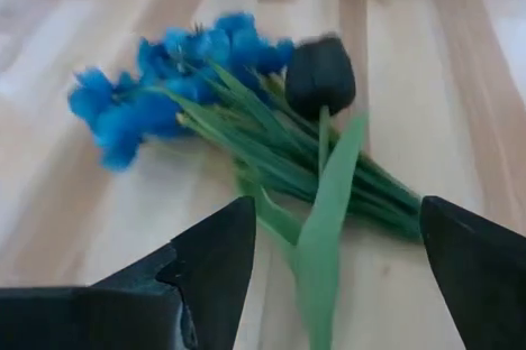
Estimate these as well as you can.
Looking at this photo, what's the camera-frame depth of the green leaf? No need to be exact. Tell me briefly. The green leaf is at a depth of 15 centimetres.
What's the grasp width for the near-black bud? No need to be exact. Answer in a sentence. The real width of the near-black bud is roughly 4 centimetres.
